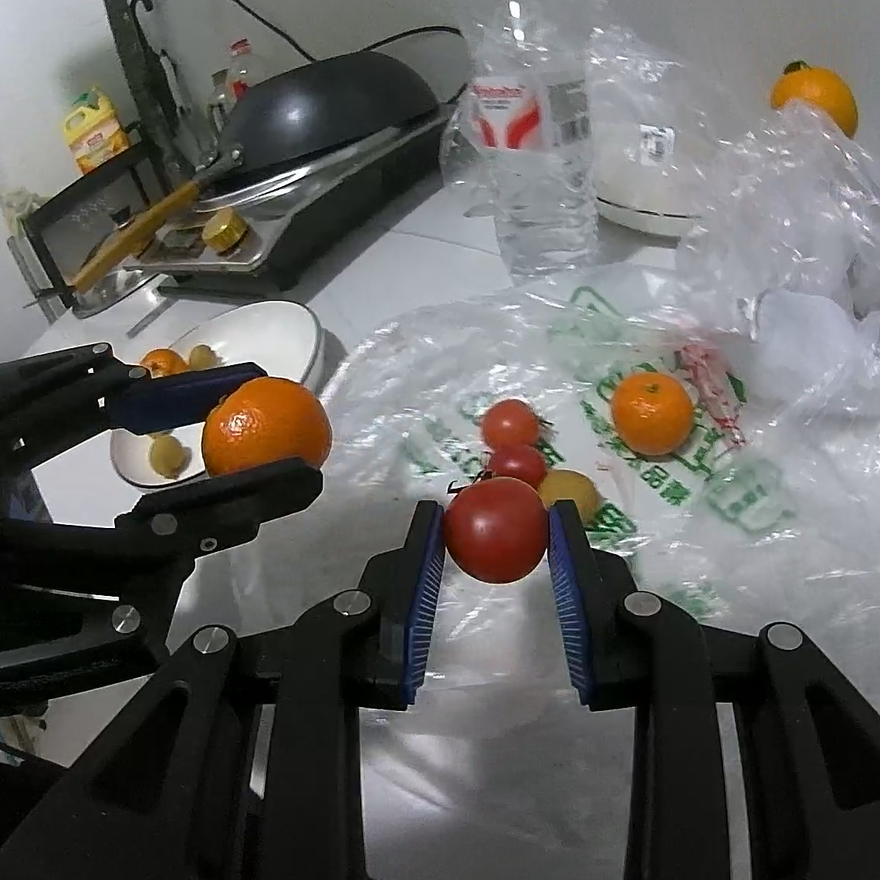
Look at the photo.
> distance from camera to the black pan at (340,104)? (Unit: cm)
43.7 cm
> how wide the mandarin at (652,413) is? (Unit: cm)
4.0 cm
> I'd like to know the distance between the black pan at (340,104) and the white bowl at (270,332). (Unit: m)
0.290 m
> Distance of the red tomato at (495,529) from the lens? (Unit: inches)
4.4 in
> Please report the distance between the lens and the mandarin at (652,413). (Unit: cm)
20.4 cm
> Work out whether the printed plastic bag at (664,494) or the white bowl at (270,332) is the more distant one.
the white bowl
